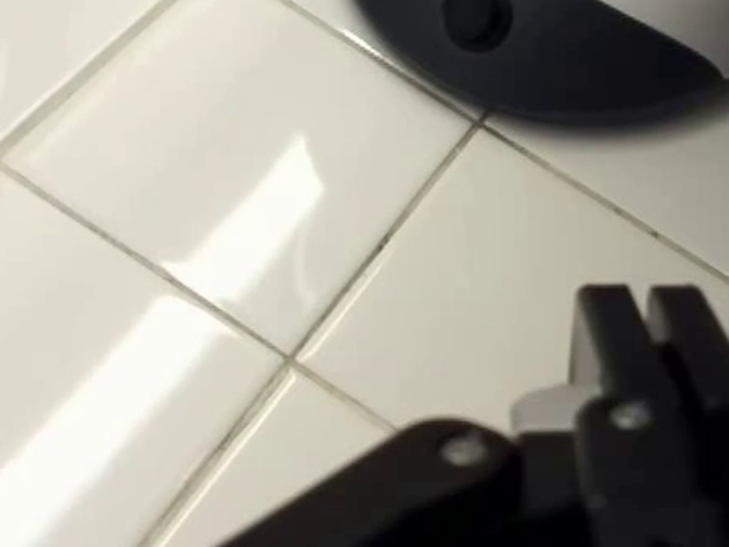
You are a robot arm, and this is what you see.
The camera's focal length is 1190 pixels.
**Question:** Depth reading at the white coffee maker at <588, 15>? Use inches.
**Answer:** 15.1

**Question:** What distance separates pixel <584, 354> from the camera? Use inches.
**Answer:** 5.9

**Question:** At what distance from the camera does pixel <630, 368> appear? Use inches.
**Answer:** 5.5

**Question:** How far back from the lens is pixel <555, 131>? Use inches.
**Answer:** 16.4

